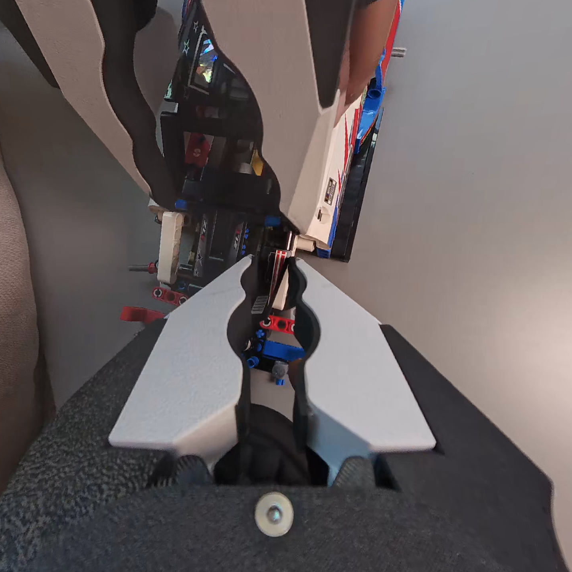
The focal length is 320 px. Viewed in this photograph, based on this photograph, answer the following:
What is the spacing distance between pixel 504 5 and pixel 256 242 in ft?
0.701

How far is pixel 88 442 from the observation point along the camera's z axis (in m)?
0.062

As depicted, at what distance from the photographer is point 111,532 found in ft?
0.152

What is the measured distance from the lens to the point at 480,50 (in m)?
0.200

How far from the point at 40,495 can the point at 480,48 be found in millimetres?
282

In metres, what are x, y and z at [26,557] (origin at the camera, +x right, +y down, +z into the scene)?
(-0.039, 0.040, 0.046)

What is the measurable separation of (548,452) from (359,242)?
5.85 inches

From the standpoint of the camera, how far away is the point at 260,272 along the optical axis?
155mm

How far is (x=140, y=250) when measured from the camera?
0.705 ft

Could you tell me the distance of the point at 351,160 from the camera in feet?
0.601

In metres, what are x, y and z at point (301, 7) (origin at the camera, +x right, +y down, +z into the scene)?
(0.003, -0.062, 0.072)

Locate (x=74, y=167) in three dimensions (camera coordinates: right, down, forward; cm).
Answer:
(-15.3, -8.6, 22.8)

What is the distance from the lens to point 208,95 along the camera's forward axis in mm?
143

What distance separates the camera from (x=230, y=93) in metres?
0.141

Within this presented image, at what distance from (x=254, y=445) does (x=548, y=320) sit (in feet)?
0.570

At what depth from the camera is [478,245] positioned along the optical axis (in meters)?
0.188
